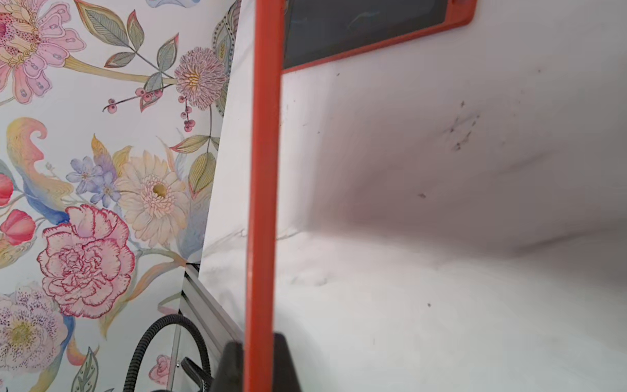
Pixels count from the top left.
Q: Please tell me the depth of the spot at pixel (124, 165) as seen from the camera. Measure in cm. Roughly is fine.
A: 47cm
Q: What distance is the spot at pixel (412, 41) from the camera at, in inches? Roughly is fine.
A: 10in
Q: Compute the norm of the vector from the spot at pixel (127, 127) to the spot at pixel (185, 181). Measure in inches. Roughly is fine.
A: 5in
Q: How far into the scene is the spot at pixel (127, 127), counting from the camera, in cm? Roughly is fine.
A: 46cm
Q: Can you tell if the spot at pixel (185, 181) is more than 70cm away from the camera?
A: nope
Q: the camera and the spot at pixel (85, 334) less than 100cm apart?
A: yep
